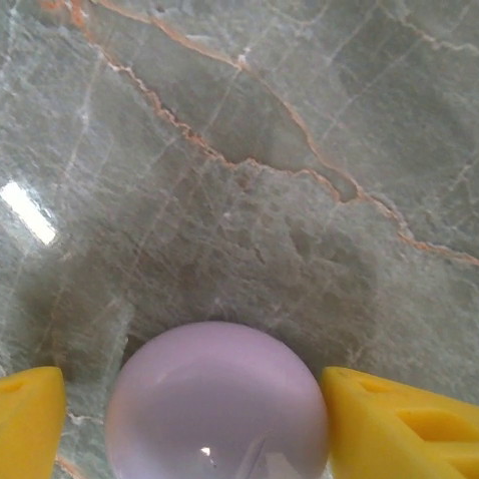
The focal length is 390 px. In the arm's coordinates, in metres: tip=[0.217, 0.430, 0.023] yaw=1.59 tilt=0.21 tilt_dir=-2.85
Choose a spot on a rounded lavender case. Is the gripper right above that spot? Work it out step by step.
Rounded lavender case: pixel (215, 402)
Spot straight below the gripper: (190, 384)
Error right in the picture ≈ 0.005 m
Error up in the picture ≈ 0.007 m, ignoring height (the point only appears below the landing spot because of the viewpoint)
Picture right, in the arm's axes = (cos(yaw), sin(yaw)) = (cos(1.59), sin(1.59)) = (-0.019, 1.000)
Picture up, in the arm's axes = (-sin(yaw), cos(yaw)) = (-1.000, -0.019)
Move = error right × picture right + error up × picture up = 0.005 × (-0.019, 1.000) + 0.007 × (-1.000, -0.019) = (-0.007, 0.005) m
Target = tip + move = (0.217, 0.430) + (-0.007, 0.005) = (0.210, 0.435) m
Distance to move = √((-0.007)² + 0.005²) = 0.009 m
Lined up (within 0.02 m)? 0.009 < 0.02, so yes
